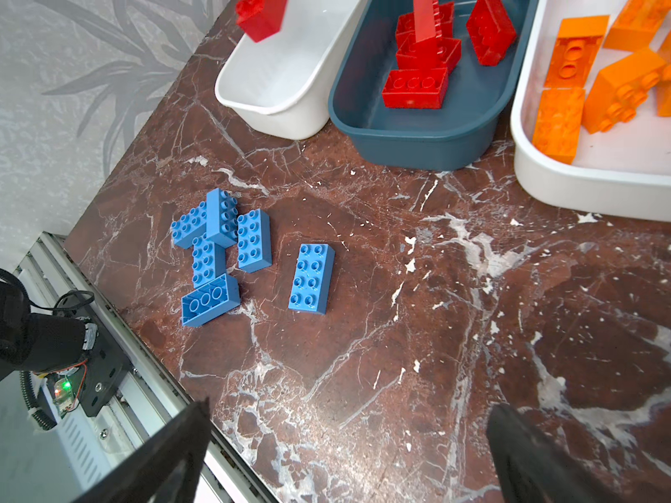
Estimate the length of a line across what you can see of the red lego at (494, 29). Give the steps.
Real size ≈ 4.4 cm
Opposite edges: (470, 38), (512, 23)
Apparent size = √((512 - 470)² + (38 - 23)²) = 45 px
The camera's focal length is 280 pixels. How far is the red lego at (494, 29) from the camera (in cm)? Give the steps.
Depth = focal length · real size / apparent size = 280 · 4.4 / 45 = 27.4 cm
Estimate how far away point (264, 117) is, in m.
0.339
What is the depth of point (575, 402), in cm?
19.2
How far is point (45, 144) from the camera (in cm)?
52.0
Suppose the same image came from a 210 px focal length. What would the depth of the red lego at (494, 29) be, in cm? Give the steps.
Depth = focal length · real size / apparent size = 210 · 4.4 / 45 = 20.5 cm
